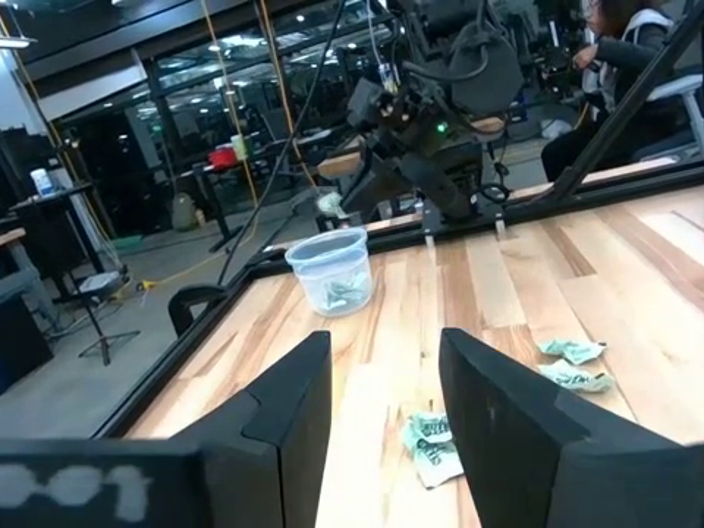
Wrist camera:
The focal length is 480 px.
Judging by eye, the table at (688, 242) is 52.2 cm from the camera.
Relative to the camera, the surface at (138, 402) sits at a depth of 50.6 cm.
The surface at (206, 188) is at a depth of 439.8 cm.
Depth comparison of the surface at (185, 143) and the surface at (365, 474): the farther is the surface at (185, 143).
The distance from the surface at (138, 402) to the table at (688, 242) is 62.6 cm.
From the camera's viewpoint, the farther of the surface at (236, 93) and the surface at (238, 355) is the surface at (236, 93).
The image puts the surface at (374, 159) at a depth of 51.0 cm.
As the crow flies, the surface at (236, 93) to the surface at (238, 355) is 438.5 cm.
